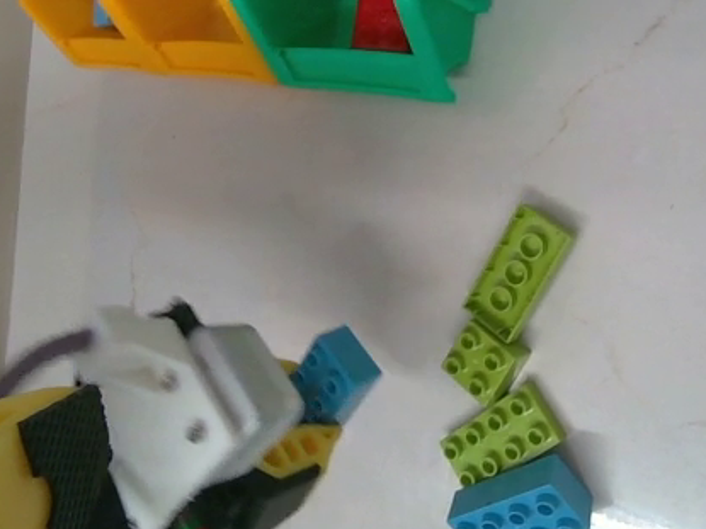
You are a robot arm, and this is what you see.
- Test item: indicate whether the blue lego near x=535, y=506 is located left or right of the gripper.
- right
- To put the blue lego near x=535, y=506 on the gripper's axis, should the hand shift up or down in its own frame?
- down
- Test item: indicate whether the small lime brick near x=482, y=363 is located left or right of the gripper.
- right
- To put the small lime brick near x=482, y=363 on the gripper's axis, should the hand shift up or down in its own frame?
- down
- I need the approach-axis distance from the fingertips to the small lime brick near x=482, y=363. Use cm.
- 19 cm
